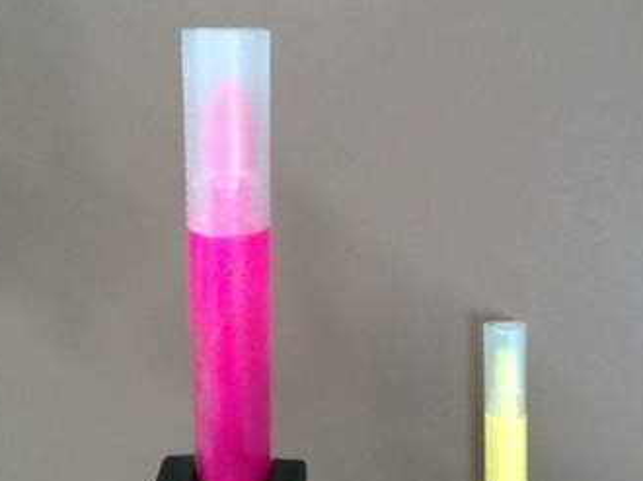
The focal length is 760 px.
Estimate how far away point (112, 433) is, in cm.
30.3
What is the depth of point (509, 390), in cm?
28.0
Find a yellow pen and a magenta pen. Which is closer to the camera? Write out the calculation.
Yellow pen: at (501, 335), depth ≈ 27.9 cm
Magenta pen: at (225, 59), depth ≈ 12.4 cm
Depths: 12.4 < 27.9
Answer: magenta pen
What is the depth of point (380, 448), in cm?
29.7
